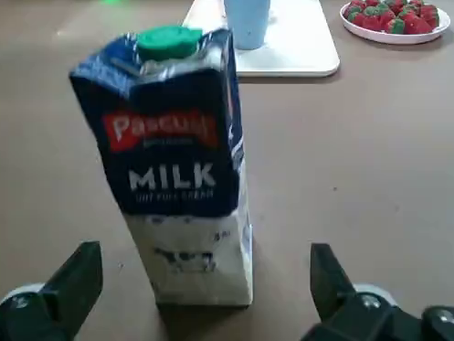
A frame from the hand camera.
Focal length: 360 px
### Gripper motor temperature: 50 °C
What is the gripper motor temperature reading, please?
It is 50 °C.

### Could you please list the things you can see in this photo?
I can see a milk carton, a light blue cup, a white tray, a plate of strawberries and two black gripper fingers.

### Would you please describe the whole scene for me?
A dark blue and white carton with a green cap stands on a plain tabletop, between two black gripper fingers at the bottom corners of the view. Behind it are a white tray with a light blue cup and a plate of red strawberries.

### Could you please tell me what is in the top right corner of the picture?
It is a white plate of red strawberries.

